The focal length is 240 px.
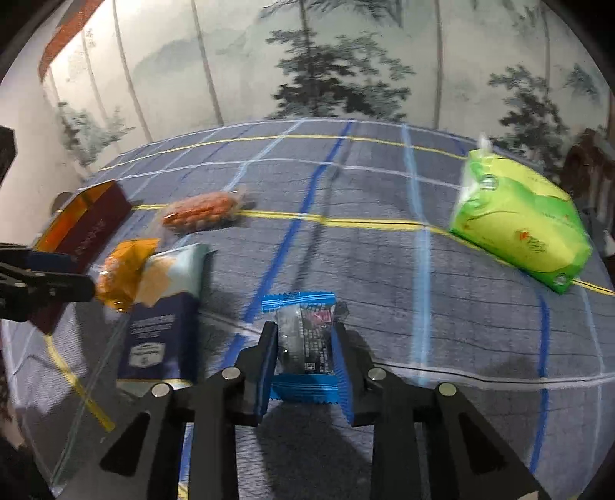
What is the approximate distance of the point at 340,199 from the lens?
0.213 m

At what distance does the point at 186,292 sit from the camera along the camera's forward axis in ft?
0.465

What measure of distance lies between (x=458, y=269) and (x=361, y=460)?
135mm

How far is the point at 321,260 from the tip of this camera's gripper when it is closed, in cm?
5.5

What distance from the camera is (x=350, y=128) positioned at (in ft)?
1.194

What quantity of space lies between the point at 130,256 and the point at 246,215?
4.50 inches

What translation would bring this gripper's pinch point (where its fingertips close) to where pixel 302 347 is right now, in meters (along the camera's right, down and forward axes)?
(-0.001, 0.002, -0.020)

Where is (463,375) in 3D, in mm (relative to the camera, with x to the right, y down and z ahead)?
(89, 61, 99)

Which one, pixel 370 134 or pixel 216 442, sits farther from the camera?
pixel 370 134

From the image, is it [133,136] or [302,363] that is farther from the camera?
[133,136]

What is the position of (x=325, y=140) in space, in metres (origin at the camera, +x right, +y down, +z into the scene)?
(0.034, -0.192, 0.325)

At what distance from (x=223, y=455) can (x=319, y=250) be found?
147mm

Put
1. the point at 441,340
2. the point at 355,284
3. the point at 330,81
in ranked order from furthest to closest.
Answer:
the point at 330,81 → the point at 355,284 → the point at 441,340

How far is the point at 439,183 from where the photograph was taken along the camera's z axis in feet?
0.737

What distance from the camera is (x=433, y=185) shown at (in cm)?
22.1

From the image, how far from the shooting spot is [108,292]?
5.74 inches

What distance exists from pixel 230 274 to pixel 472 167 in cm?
21.1

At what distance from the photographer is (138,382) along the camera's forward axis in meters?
0.101

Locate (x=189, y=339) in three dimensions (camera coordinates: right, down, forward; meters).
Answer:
(-0.068, 0.044, 0.125)

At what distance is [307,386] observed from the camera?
102 mm

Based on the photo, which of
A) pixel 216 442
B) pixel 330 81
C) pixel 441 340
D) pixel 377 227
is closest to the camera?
pixel 216 442

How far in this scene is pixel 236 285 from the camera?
0.160 meters

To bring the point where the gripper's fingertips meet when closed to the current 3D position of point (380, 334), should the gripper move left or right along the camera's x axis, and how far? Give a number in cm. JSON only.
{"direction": "right", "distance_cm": 4.2}

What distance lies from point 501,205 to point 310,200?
167mm

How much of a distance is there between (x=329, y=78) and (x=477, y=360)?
37.06 inches

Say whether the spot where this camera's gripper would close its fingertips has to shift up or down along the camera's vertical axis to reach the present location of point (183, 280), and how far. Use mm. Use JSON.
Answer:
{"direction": "up", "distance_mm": 27}
